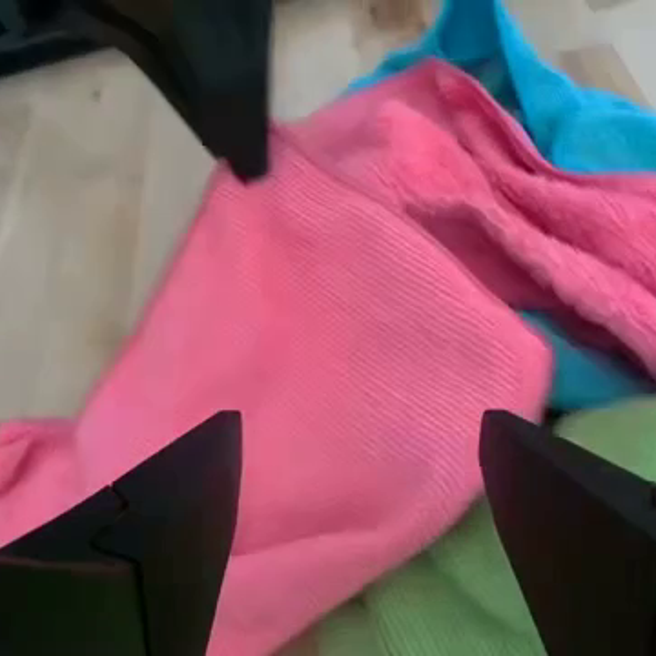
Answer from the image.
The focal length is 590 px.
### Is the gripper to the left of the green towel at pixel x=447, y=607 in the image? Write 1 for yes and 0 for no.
1

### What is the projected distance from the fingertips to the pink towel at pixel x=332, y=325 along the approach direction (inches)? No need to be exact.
The remaining forward travel before the fingers are even with the pink towel at pixel x=332, y=325 is 3 in.

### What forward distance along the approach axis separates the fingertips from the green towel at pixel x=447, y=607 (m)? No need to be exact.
Counting only the direction the gripper points, the green towel at pixel x=447, y=607 is ahead of the jaw tips by 0.03 m.

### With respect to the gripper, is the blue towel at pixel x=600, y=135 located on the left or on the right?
Relative to my fingers, the blue towel at pixel x=600, y=135 is on my right.

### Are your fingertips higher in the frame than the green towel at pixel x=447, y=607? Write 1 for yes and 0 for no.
1.

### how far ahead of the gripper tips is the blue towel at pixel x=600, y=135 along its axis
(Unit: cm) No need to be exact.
The remaining forward travel before the fingers are even with the blue towel at pixel x=600, y=135 is 17 cm.

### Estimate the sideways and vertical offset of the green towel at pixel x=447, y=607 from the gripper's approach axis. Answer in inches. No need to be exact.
Aligning the claw with the green towel at pixel x=447, y=607 in the end effector's frame takes 1 in right and 3 in down.

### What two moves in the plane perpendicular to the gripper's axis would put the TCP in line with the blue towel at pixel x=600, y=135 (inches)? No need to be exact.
In gripper coordinates, pointing the fingers straight at the blue towel at pixel x=600, y=135 calls for a shift of 4 in right and 2 in up.

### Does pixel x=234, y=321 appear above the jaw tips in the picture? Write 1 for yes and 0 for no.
1.

